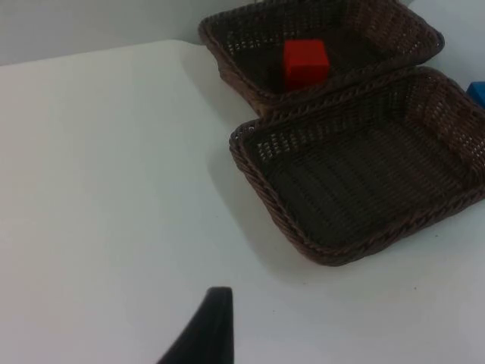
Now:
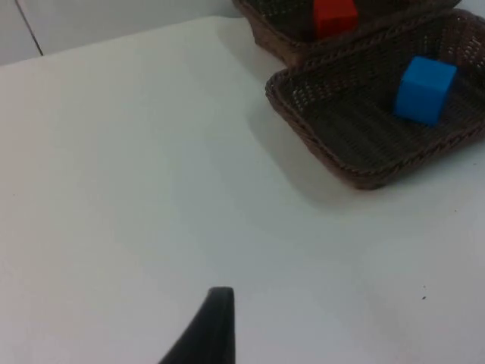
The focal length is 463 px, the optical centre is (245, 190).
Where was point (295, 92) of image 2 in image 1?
[260, 144]
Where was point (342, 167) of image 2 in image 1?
[306, 244]
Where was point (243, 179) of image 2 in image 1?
[200, 237]
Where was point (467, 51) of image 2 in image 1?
[435, 112]
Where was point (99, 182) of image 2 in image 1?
[39, 232]
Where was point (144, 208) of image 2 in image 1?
[88, 267]
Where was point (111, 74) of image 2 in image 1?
[60, 99]
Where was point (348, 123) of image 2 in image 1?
[313, 182]
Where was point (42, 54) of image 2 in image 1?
out of view
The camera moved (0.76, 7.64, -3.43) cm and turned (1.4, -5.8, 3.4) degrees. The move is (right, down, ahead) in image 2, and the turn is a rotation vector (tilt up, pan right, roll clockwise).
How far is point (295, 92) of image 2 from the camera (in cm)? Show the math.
In image 1: (260, 144)
Lens distortion: small
Without the rotation = (260, 144) rotated by (-1.4, 5.8, -3.4) degrees = (305, 153)
Shift in y = 153 - 92 = 61 px
Pixels from centre = 153 - 190 = -37 px
Depth = (focal length · move down - pixels from centre · move ahead) / shift = (463 · 7.64 - (-37) · (-3.43)) / 61 = (3537.32 - 126.91) / 61 = 3410.41 / 61 = 55.9 cm
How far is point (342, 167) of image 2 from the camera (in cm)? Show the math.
In image 1: (306, 244)
Lens distortion: small
Without the rotation = (306, 244) rotated by (-1.4, 5.8, -3.4) degrees = (358, 251)
Shift in y = 251 - 167 = 84 px
Pixels from centre = 251 - 190 = 61 px
Depth = (focal length · move down - pixels from centre · move ahead) / shift = (463 · 7.64 - 61 · (-3.43)) / 84 = (3537.32 - (-209.23)) / 84 = 3746.55 / 84 = 44.6 cm
